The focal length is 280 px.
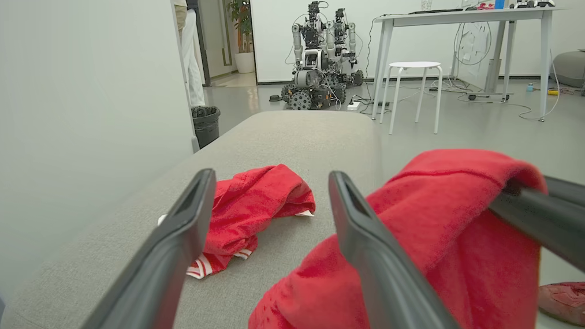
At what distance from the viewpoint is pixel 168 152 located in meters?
1.175

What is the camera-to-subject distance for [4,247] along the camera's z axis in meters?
0.574

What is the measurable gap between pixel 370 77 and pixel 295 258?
3620 millimetres

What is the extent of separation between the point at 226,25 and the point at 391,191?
5102mm

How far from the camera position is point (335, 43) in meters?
3.217

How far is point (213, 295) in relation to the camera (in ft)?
1.110

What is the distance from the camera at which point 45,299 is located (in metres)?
0.343

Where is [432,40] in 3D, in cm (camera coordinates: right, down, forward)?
(154.5, -137.1, 325.9)

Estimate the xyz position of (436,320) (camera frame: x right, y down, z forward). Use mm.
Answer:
(28, 30, 56)

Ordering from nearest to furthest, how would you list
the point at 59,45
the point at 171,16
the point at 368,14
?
1. the point at 59,45
2. the point at 171,16
3. the point at 368,14

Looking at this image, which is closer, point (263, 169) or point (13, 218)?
point (263, 169)

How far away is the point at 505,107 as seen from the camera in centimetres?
244.6

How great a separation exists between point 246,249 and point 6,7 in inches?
30.24

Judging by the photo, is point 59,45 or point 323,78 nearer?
point 59,45

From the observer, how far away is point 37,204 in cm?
64.7

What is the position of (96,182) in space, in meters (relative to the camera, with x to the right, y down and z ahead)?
(-0.608, 0.055, 0.820)

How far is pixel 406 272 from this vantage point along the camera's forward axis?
0.065m

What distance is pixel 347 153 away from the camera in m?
0.749

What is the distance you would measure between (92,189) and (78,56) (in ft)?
1.285

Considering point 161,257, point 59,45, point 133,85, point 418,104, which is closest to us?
point 161,257

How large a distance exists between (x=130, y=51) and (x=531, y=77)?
4134mm

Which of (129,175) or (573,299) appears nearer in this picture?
(573,299)

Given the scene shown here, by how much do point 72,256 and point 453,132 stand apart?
206.0 cm
